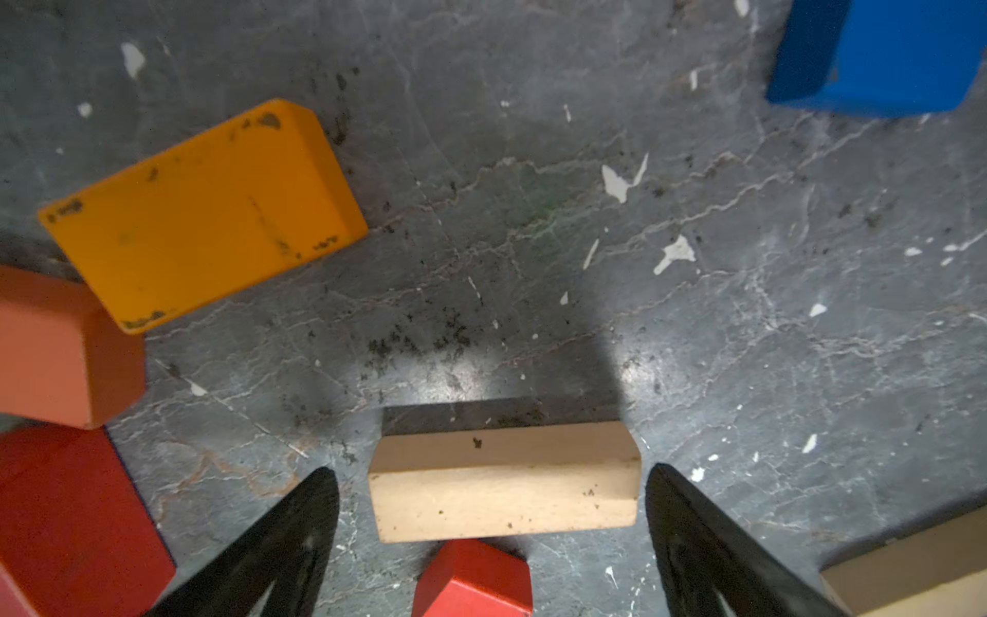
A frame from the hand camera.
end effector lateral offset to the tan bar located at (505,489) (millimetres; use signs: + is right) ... 4
